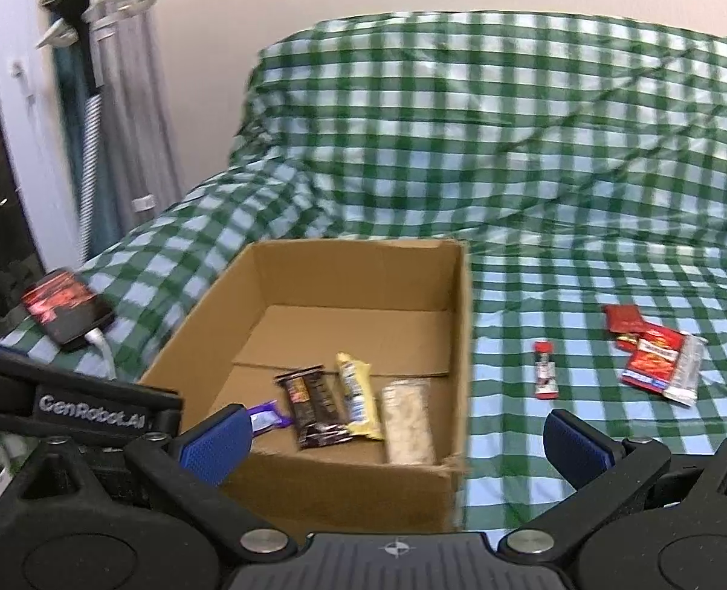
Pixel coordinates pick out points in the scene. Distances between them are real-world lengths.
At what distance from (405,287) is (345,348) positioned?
11.4cm

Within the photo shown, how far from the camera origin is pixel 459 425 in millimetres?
292

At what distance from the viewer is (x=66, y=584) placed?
0.040 metres

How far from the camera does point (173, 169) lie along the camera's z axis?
113.4cm

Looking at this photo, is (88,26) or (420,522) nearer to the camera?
(420,522)

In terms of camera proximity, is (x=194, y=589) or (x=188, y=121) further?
(x=188, y=121)

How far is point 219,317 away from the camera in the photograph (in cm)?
50.7

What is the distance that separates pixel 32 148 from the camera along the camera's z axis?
0.904 meters

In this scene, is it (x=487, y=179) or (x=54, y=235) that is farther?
(x=54, y=235)

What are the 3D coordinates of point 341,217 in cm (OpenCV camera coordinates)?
(-4.3, -14.6, 85.0)

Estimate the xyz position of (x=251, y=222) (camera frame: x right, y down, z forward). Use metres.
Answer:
(-0.171, -0.110, 0.672)

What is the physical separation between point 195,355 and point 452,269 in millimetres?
319

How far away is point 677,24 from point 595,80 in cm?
31.8

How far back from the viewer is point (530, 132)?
2.347ft

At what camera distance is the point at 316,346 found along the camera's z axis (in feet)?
1.812

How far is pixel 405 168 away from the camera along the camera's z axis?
2.611 feet

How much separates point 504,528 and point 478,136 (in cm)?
63.6

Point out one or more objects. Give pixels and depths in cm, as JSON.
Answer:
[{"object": "small red stick", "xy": [546, 369], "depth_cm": 50.3}]
